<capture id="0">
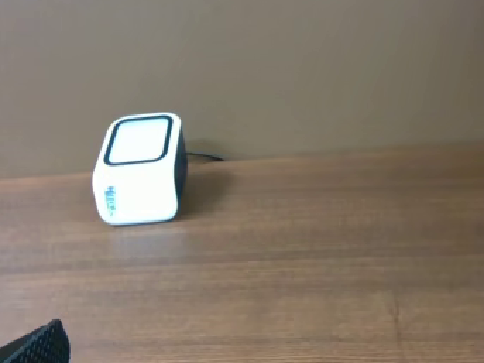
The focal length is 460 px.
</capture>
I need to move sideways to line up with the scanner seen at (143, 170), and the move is 15.8 cm to the left.
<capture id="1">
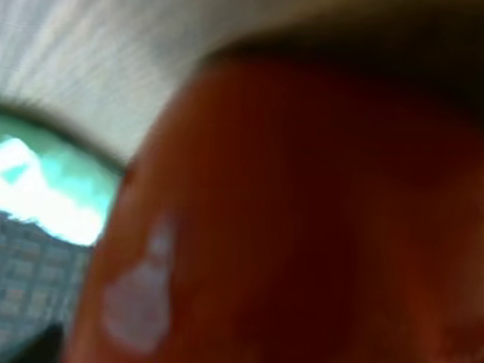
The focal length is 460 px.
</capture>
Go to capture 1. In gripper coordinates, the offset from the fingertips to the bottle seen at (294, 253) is 0.1 cm to the right, 4.0 cm up and 2.5 cm back.
